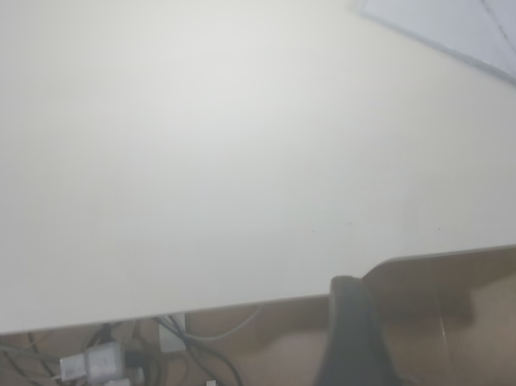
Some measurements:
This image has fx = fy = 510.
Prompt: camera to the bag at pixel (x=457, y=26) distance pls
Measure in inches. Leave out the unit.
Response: 21

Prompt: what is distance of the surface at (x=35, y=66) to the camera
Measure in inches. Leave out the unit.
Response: 20

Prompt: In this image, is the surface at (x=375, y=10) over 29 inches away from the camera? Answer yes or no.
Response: no

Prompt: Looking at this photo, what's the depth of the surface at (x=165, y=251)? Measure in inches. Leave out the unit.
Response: 18

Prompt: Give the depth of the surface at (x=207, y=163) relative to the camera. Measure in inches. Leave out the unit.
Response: 19

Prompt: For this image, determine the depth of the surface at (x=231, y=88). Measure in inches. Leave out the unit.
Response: 20

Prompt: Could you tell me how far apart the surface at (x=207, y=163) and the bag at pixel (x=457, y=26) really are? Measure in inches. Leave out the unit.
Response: 12

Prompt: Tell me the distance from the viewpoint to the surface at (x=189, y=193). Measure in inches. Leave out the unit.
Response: 19

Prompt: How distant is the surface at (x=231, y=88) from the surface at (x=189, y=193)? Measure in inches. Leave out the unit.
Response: 5

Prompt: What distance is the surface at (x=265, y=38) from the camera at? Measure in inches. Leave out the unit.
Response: 21

